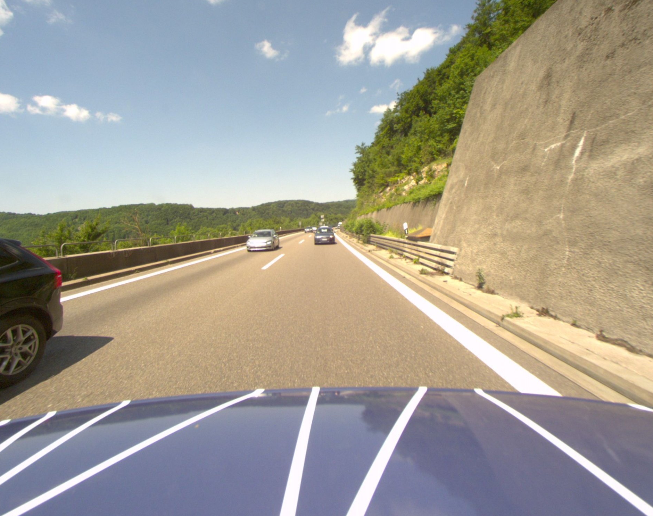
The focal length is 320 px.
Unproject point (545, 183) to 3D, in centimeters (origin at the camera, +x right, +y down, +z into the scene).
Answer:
(364, -126, 532)

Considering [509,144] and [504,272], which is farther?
[509,144]

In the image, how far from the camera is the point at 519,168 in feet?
20.0

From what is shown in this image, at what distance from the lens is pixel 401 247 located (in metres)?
13.2

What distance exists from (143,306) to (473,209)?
8057 mm

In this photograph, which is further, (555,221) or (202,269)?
(202,269)

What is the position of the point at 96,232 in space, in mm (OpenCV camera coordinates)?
(-12637, -1394, 16774)

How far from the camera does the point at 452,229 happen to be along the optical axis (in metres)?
8.70

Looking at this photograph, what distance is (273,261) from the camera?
1518 centimetres

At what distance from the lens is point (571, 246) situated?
14.8 ft

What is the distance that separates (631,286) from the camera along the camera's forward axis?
140 inches

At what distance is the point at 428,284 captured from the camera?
789cm

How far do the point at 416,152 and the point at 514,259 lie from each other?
48.4 m

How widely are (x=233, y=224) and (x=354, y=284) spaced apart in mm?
50513

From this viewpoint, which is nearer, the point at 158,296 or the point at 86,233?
the point at 158,296

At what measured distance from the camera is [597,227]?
4.12 m

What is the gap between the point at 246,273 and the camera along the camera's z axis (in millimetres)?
11786

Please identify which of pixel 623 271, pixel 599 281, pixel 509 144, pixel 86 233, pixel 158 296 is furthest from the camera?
pixel 86 233

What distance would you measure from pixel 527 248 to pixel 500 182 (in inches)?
77.9

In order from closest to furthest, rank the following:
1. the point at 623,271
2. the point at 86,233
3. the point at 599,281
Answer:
the point at 623,271 → the point at 599,281 → the point at 86,233

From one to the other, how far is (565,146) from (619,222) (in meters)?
1.79

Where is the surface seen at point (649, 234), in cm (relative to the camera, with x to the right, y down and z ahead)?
(341, -26, 347)

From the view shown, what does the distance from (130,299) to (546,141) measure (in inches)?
381
